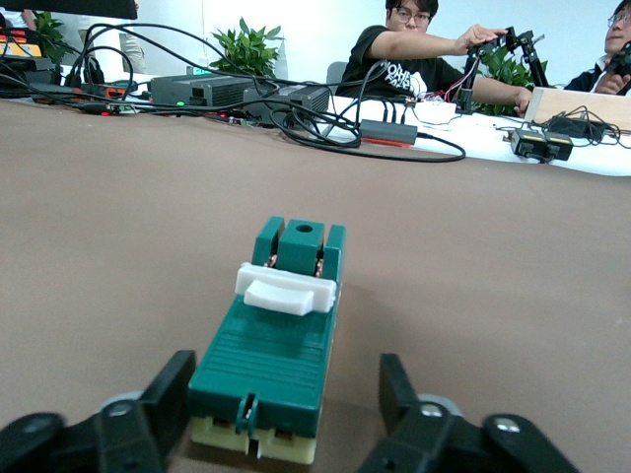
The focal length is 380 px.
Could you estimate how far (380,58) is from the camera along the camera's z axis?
5.030ft

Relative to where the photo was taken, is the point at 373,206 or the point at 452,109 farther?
the point at 452,109

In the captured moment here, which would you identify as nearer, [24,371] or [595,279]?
[24,371]

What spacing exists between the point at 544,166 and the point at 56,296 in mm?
617

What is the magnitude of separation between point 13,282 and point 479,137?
2.660 ft

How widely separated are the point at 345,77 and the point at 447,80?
0.510 m

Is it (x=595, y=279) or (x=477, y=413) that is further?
(x=595, y=279)

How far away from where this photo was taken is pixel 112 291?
21.1 centimetres

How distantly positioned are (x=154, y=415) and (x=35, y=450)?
3.0 cm

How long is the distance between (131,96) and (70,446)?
2.824ft

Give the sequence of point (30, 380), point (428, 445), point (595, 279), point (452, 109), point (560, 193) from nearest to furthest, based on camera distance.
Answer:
point (428, 445), point (30, 380), point (595, 279), point (560, 193), point (452, 109)

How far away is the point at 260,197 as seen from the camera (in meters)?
0.354

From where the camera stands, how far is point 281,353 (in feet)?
0.454

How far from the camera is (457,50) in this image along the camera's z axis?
1.290 m

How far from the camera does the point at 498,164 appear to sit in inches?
21.85

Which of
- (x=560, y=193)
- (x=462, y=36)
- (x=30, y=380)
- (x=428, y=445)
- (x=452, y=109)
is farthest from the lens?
(x=462, y=36)

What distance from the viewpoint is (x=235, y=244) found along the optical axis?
27.1 cm

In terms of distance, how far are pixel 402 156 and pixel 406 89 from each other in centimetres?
121.4

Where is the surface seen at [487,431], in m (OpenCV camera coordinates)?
(0.045, 0.051, 0.101)

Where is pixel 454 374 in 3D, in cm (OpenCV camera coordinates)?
(6.3, 6.3, 17.8)

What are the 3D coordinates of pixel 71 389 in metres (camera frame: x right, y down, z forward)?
(-0.099, 0.060, 0.152)

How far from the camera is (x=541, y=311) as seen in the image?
23.0cm

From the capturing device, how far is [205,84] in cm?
67.5
